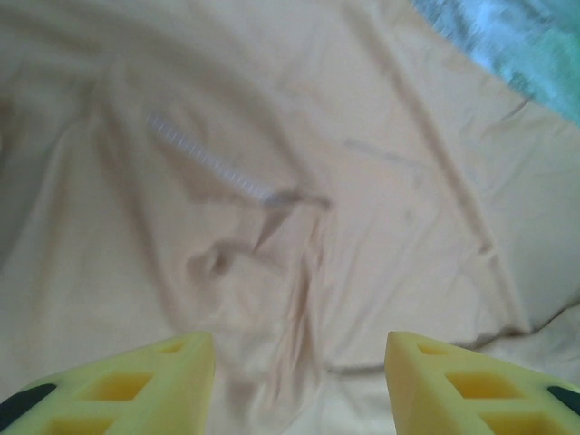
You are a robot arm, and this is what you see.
How far do you have to raise or lower the gripper, in its own frame, to point straight at the pale ribbed strip at <208, 164>?
Up by 2.4 cm.
left/right distance from the fingertips to the pale ribbed strip at <208, 164>
Left by 4.1 cm.
tcp to the pale ribbed strip at <208, 164> along the approach axis, how far
8.7 cm.
